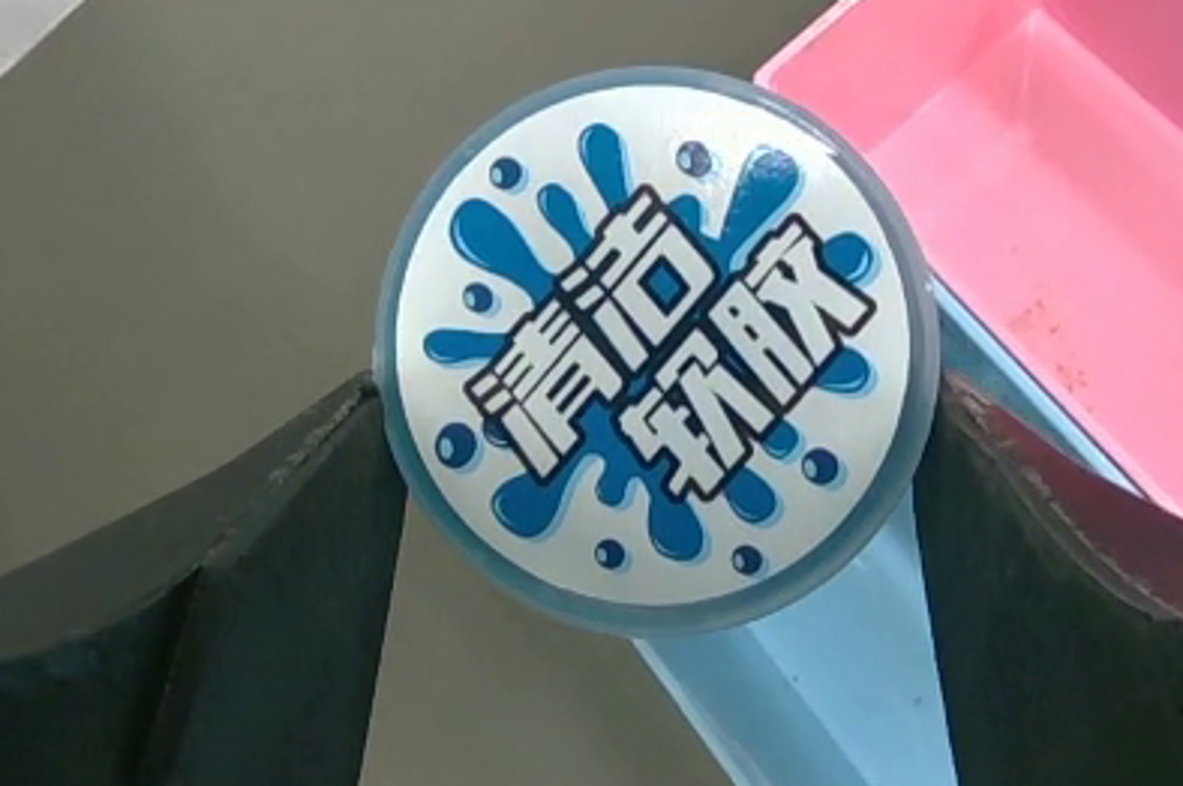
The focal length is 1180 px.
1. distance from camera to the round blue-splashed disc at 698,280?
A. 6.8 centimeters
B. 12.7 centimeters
B
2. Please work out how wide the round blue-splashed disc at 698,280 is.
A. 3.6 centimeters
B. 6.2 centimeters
B
